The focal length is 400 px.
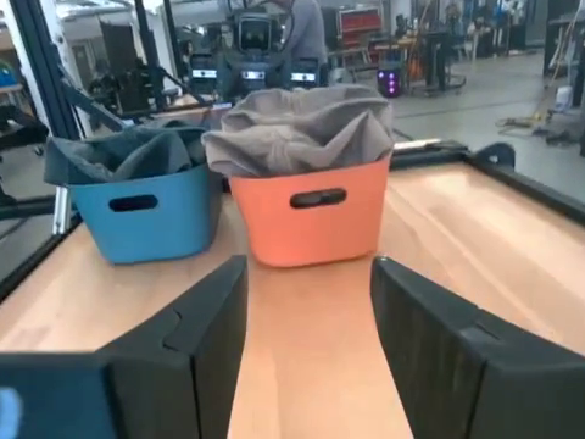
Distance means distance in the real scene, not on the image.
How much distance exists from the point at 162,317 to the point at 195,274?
423 millimetres

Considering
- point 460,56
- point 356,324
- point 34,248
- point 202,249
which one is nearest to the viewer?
point 356,324

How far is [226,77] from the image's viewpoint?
21.09 inches

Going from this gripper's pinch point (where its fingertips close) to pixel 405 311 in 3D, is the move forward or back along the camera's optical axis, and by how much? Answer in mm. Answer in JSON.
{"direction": "back", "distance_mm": 23}

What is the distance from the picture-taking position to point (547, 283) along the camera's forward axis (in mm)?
401

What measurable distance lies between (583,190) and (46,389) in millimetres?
3265

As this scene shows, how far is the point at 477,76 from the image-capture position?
5.62 meters

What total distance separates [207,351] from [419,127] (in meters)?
4.81

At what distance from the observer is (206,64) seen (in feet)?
1.79

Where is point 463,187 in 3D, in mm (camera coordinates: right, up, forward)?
(273, 52, 652)

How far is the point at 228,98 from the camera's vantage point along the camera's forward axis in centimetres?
55.0

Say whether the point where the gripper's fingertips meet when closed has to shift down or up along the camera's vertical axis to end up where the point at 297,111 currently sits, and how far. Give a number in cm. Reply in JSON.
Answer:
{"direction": "up", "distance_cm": 14.1}

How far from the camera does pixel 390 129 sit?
0.43 meters

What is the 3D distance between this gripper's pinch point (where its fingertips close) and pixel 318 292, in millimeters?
323

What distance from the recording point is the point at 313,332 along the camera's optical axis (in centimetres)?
36.8

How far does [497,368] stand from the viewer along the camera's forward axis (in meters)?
0.06

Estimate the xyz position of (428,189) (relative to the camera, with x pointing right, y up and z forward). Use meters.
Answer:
(0.219, 0.048, 0.657)

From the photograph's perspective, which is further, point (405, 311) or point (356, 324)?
point (356, 324)

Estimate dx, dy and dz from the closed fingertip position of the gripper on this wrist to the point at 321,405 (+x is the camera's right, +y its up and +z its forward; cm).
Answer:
(1.7, -11.8, 18.3)

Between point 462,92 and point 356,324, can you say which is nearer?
point 356,324

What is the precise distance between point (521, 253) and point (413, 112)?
5.08 m

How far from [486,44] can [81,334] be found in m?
6.21

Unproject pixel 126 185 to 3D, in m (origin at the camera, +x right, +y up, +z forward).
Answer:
(-0.195, 0.039, 0.455)

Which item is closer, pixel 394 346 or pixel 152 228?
pixel 394 346

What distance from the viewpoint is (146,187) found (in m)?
0.46

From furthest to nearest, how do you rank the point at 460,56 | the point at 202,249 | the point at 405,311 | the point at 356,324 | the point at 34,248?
the point at 460,56 → the point at 34,248 → the point at 202,249 → the point at 356,324 → the point at 405,311

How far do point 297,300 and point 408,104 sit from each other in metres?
5.64
